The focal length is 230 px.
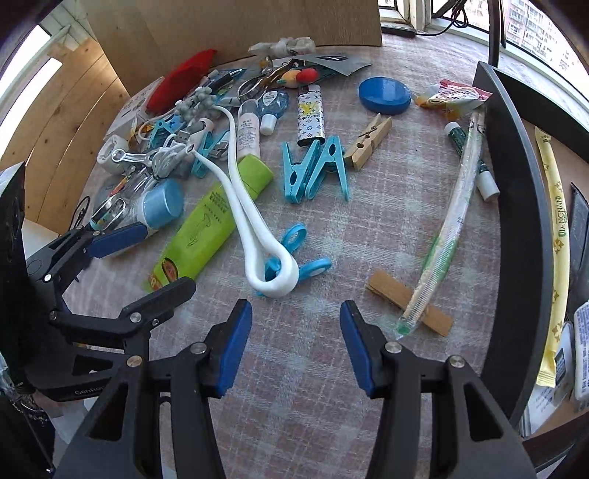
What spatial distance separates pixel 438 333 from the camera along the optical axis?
10.5 cm

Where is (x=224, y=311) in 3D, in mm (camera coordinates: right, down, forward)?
(-51, 48, 154)

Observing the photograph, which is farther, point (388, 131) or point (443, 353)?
point (388, 131)

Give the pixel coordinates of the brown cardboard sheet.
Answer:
[257, 22]

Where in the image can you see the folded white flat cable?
(243, 206)

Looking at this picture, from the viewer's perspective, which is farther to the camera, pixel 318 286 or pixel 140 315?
pixel 318 286

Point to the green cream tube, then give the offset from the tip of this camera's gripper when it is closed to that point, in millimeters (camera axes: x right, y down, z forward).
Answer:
[205,224], offset (-69, -52, 34)

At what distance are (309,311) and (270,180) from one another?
98 mm

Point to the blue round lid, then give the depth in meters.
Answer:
[385,94], 0.156 meters

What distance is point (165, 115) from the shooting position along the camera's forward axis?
246 mm

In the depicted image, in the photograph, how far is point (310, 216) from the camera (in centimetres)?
15.6

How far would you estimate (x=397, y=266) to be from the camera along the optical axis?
0.430 ft

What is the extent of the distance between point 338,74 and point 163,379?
11.40 inches

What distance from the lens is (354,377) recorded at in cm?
11.9

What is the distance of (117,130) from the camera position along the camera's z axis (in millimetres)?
267

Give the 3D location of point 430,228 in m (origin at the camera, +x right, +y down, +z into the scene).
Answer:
(0.090, -0.011, 0.131)

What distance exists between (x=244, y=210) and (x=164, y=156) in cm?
12.1

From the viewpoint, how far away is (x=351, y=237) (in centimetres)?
14.4

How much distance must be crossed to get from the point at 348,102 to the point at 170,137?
0.568 ft

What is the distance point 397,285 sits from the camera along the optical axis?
117 mm
